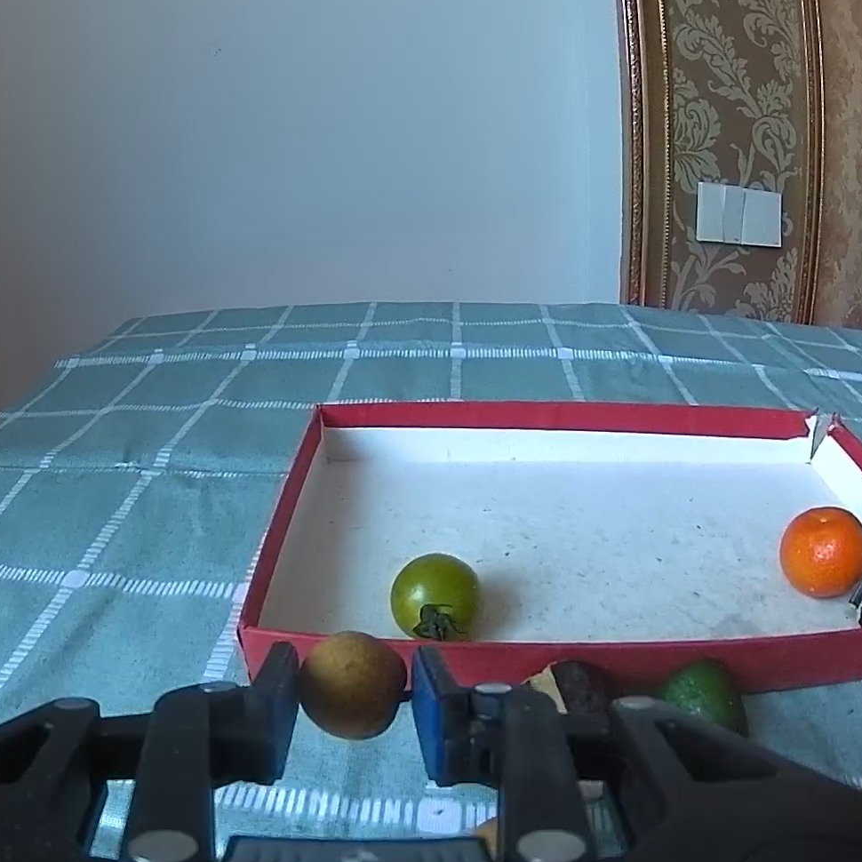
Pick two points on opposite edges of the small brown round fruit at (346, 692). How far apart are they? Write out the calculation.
Physical size: about 2.2 cm
Edge pixels: (326, 731), (376, 639)
Size in the image = sqrt((376 - 326)^2 + (731 - 639)^2) = 105 px
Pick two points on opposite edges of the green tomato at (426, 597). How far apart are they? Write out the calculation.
Physical size: about 3.3 cm
Edge pixels: (390, 597), (479, 597)
Size in the image = 479 - 390 = 89 px
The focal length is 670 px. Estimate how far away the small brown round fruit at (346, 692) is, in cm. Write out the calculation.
Distance from the camera = focal length * physical size / size in the image = 670 * 2.2 / 105 = 14.0 cm
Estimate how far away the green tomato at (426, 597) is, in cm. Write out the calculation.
Distance from the camera = focal length * physical size / size in the image = 670 * 3.3 / 89 = 24.8 cm
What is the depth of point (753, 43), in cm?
69.2
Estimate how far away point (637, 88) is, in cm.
71.4
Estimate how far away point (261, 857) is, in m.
0.059
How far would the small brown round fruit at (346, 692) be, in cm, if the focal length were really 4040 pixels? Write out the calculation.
Distance from the camera = focal length * physical size / size in the image = 4040 * 2.2 / 105 = 84.6 cm
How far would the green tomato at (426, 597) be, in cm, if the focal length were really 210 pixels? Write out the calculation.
Distance from the camera = focal length * physical size / size in the image = 210 * 3.3 / 89 = 7.8 cm
